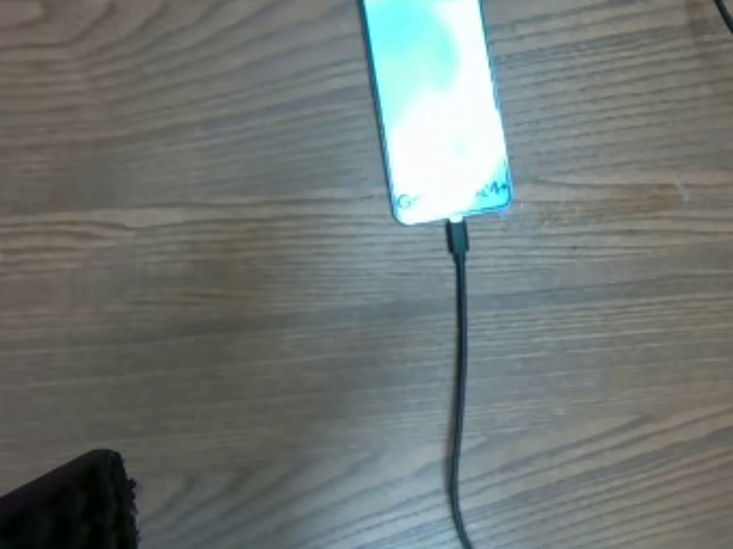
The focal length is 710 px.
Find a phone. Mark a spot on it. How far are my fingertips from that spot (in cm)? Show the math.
Where the fingertips would meet: pixel (465, 490), depth ≈ 9.5 cm
Phone: pixel (420, 1), depth ≈ 43.7 cm
Ahead = object depth - fingertip depth = 43.7 - 9.5 = 34.2 cm
Right of the fingertips ≈ -3.2 cm
Down from the fingertips ≈ -18.4 cm
Distance = sqrt(ahead^2 + right^2 + down^2) = sqrt(34.2^2 + (-3.2)^2 + (-18.4)^2) = 39.0 cm
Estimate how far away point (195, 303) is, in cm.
41.9
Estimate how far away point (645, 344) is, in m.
0.473
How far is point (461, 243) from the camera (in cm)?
44.5
